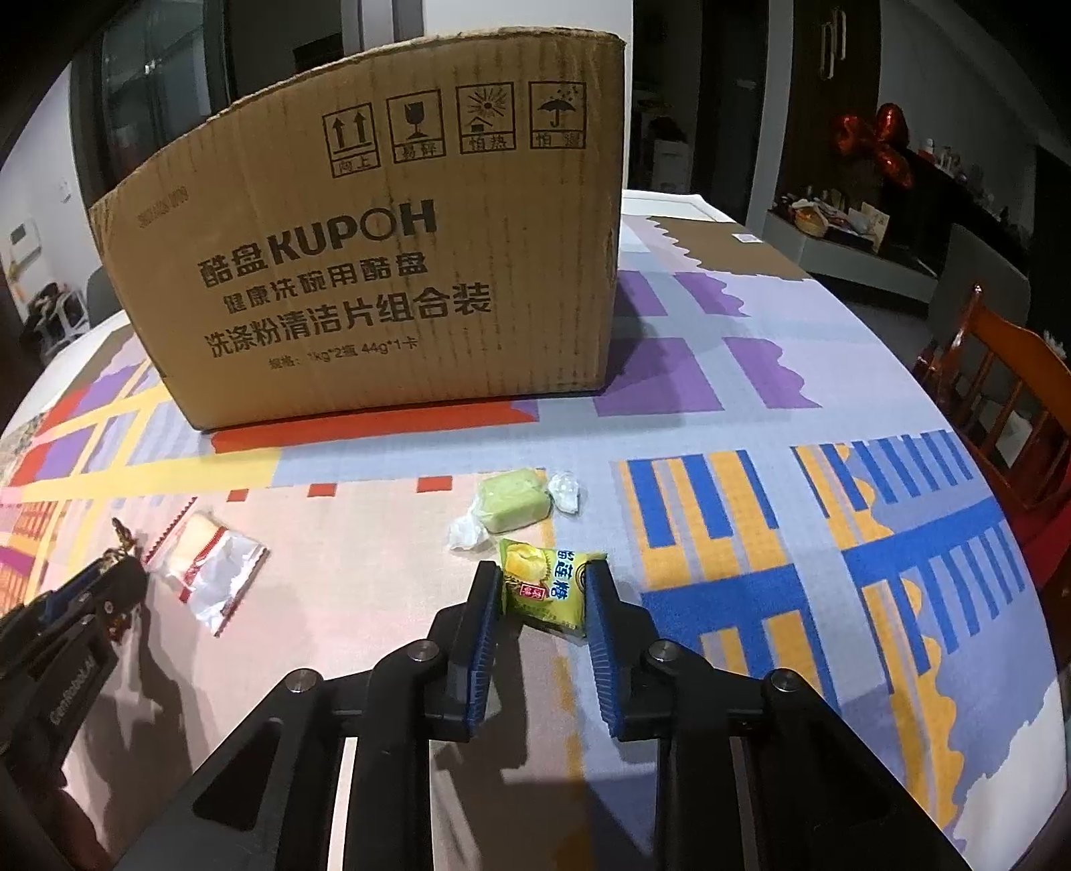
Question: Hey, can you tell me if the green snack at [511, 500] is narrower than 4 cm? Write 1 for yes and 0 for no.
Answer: 1

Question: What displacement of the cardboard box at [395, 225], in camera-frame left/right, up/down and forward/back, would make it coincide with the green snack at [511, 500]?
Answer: right 3.7 cm, down 9.0 cm, forward 2.4 cm

